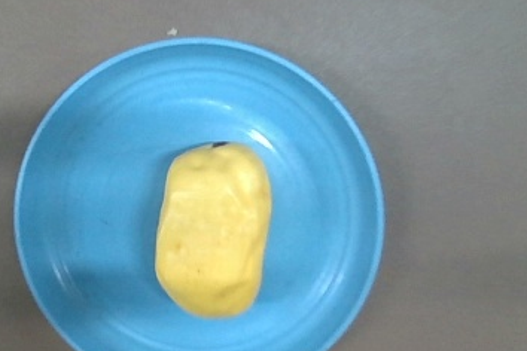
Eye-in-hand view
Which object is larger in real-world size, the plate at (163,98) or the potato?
the plate
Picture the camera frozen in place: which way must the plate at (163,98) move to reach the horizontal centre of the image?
right
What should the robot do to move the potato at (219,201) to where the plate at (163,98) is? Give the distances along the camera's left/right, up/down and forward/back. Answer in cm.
left: 3.0 cm, up: 5.8 cm and forward: 3.3 cm
